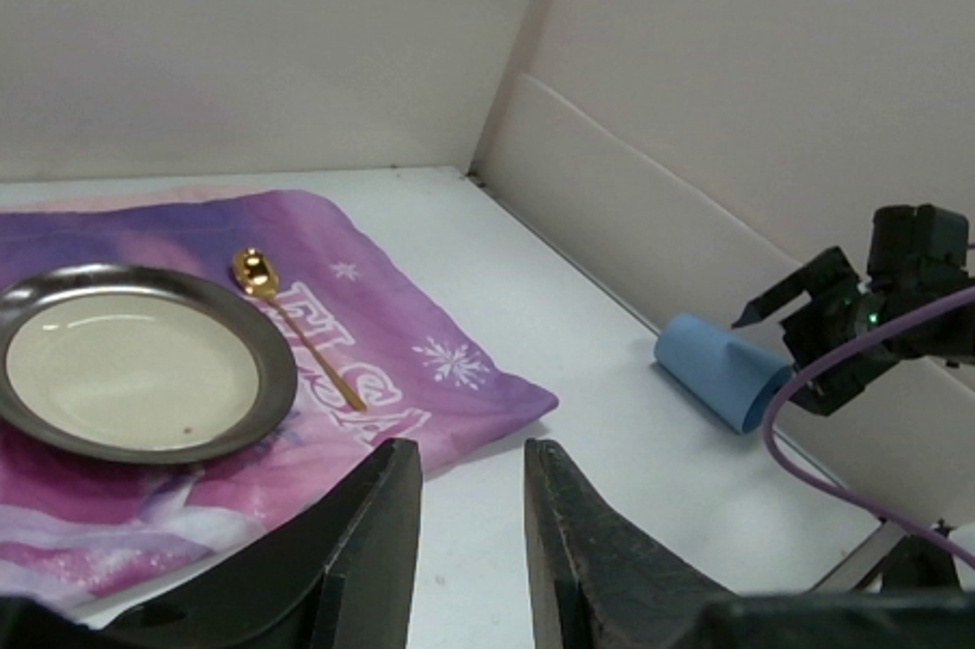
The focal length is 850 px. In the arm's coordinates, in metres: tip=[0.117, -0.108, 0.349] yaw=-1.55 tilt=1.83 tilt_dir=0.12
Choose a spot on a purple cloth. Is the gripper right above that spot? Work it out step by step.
Purple cloth: pixel (3, 512)
Where the gripper would land: below the image
Offset right in the image ≈ -0.178 m
Offset up in the image ≈ 0.238 m
Image right, in the arm's axes = (cos(yaw), sin(yaw)) = (cos(-1.55), sin(-1.55)) = (0.021, -1.000)
Image up, in the arm's axes = (-sin(yaw), cos(yaw)) = (1.000, 0.021)
Move = offset right × image right + offset up × image up = -0.178 × (0.021, -1.000) + 0.238 × (1.000, 0.021) = (0.234, 0.183) m
Goal = tip + move = (0.117, -0.108) + (0.234, 0.183) = (0.351, 0.075) m
Length of the move = √(0.234² + 0.183²) = 0.297 m
Lined up (within 0.02 m)? 0.297 ≥ 0.02, so no
